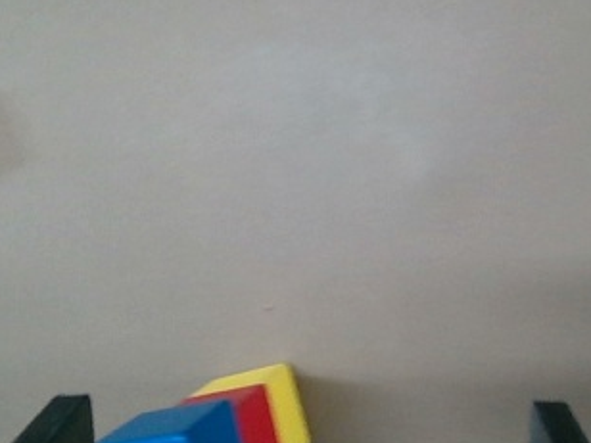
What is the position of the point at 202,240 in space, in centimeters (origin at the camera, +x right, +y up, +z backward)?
(-5.5, -1.1, -46.1)

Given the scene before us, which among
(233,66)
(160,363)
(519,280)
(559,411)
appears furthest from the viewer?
(160,363)

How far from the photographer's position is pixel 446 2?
15.97 inches

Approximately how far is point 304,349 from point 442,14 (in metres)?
0.21

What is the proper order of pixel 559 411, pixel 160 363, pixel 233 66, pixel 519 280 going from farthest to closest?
pixel 160 363 > pixel 233 66 > pixel 519 280 > pixel 559 411

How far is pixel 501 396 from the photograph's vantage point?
0.42 metres

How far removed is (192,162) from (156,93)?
0.160ft

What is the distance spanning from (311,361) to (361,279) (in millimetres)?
58

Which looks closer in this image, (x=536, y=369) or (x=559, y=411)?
(x=559, y=411)

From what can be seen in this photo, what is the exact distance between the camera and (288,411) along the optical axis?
1.398 feet

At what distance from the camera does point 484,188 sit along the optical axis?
0.41 meters

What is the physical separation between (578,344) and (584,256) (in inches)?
1.91

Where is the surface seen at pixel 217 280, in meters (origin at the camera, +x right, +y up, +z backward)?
(-0.046, -0.035, -0.460)

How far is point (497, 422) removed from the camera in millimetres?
417

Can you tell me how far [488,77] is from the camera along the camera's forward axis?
0.40 meters

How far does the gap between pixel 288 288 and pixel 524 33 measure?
7.89 inches

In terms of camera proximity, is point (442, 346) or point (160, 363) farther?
point (160, 363)

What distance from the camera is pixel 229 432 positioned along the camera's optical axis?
346 mm

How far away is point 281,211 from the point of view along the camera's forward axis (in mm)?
444

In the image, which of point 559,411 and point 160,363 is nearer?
point 559,411

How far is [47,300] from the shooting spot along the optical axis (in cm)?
49.6

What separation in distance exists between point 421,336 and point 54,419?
12.03 inches

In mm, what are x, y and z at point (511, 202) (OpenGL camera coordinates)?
(120, 11, -405)
